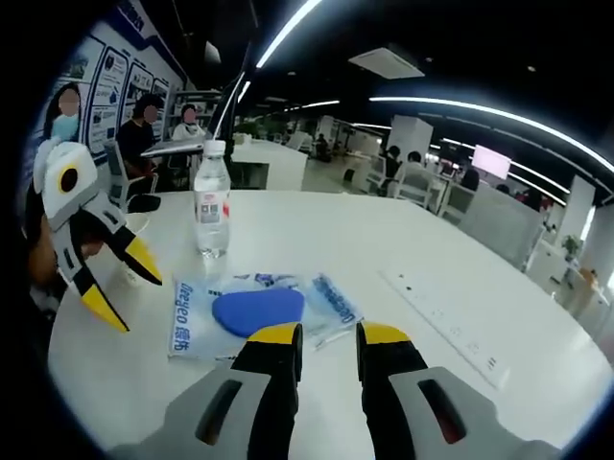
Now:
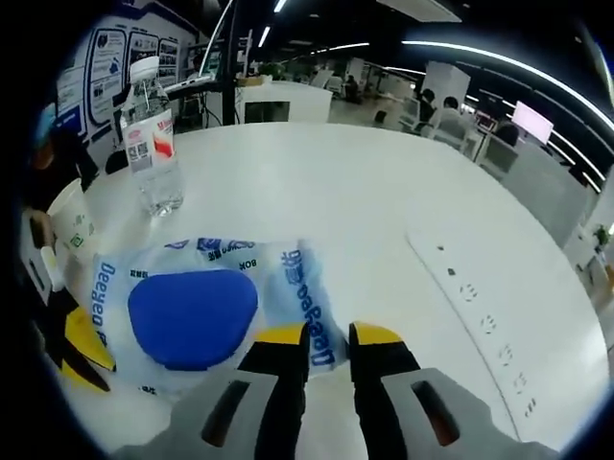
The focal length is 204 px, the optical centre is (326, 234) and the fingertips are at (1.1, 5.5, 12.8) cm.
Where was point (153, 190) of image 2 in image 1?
[214, 239]
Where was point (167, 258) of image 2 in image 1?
[236, 284]
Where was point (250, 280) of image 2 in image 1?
[300, 293]
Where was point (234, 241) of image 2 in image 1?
[281, 275]
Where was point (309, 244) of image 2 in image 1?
[326, 275]
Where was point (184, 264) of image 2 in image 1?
[252, 287]
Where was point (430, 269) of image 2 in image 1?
[403, 295]
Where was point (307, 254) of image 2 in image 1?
[328, 280]
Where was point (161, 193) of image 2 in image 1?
[219, 241]
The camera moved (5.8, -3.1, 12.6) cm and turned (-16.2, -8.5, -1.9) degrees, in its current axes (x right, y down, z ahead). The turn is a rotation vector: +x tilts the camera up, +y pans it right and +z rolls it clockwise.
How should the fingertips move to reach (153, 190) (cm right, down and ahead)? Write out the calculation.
In image 1: (214, 239)
Lens distortion: too large to triangulate
Estimated depth ~ 15.3 cm
Right of the camera ~ -18.0 cm
Down from the camera ~ -4.7 cm
Offset = (right, down, depth) - fingertips = (-18.0, -4.7, 15.3) - (1.1, 5.5, 12.8) = (-19.1, -10.2, 2.5) cm
If I closed now, would that point be between the fingertips? no
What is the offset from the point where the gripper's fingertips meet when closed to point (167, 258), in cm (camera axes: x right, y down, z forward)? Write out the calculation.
In image 1: (236, 284)
Lens distortion: too large to triangulate
Estimated depth ~ 13.7 cm
Right of the camera ~ -13.8 cm
Down from the camera ~ 2.1 cm
Offset = (right, down, depth) - fingertips = (-13.8, 2.1, 13.7) - (1.1, 5.5, 12.8) = (-14.9, -3.4, 0.9) cm
If I closed now, would that point be between the fingertips? no
